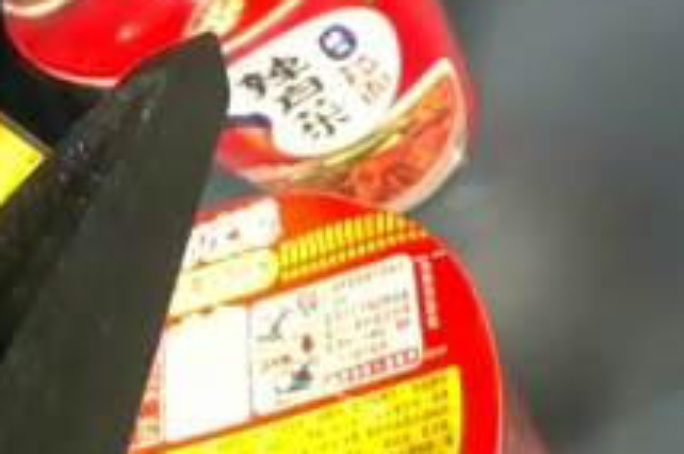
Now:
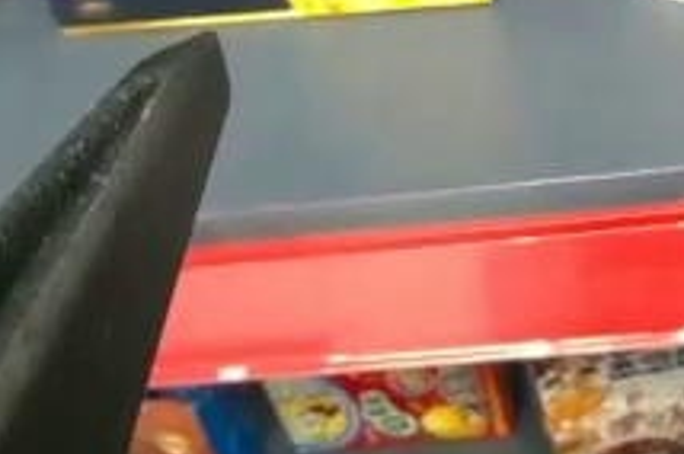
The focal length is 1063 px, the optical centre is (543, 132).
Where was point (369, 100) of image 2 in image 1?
out of view
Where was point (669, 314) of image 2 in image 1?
out of view
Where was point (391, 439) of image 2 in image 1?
out of view
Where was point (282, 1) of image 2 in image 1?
out of view
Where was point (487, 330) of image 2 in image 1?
out of view
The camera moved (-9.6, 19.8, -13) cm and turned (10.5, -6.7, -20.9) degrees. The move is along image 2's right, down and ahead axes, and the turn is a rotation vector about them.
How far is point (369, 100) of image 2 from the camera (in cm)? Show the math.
Match in image 1: out of view, so can't triangulate
Depth ≈ 31.6 cm
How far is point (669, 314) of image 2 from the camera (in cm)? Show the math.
Match in image 1: out of view, so can't triangulate
Depth ≈ 28.4 cm
